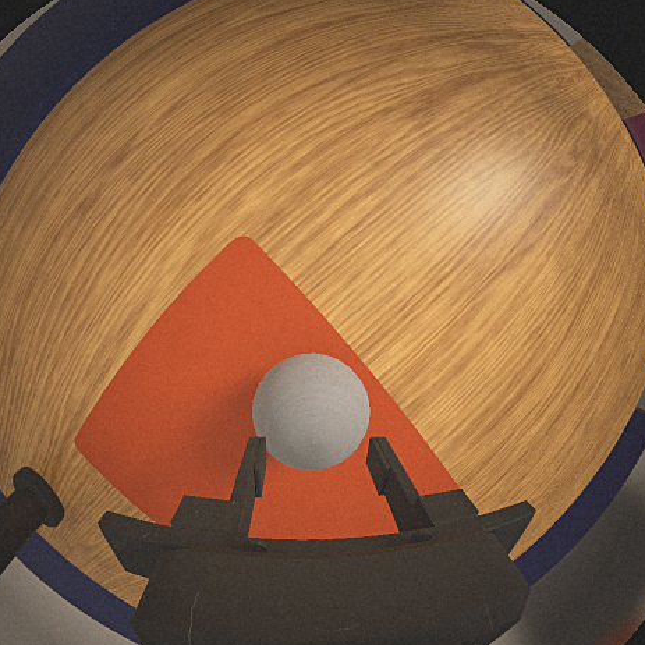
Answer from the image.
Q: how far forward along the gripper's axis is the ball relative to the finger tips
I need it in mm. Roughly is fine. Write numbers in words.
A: Nineteen millimetres.
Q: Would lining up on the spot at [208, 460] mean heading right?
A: No.
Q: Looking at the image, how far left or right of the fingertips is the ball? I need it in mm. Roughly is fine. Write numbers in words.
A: Two millimetres to the left.
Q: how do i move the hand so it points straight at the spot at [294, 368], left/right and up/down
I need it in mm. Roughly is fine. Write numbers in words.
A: Nine millimetres to the left, twenty-four millimetres up.
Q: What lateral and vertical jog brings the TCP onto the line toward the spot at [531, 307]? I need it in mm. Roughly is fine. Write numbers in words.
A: Two hundred one millimetres to the right, sixty-six millimetres up.
